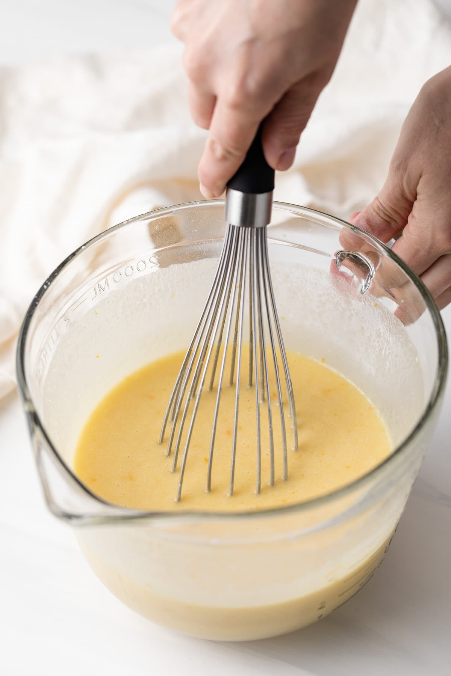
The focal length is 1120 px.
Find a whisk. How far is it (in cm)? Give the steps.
Location: (229, 328)
Endpoints: (208, 490), (259, 130)
Apparent size = sqrt((259 - 208)^2 + (490 - 130)^2) = 364 px
Real size: about 17.4 cm
Distance from the camera = focal length * real size / apparent size = 1120 * 17.4 / 364 = 53.5 cm
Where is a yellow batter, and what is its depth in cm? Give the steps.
Location: (147, 464)
Endpoints: (77, 451), (385, 432)
Apparent size = sqrt((385 - 77)^2 + (451 - 432)^2) = 309 px
Real size: about 16.1 cm
Distance from the camera = focal length * real size / apparent size = 1120 * 16.1 / 309 = 58.4 cm
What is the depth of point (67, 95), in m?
0.76
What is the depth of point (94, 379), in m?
0.61
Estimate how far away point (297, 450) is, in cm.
57.6
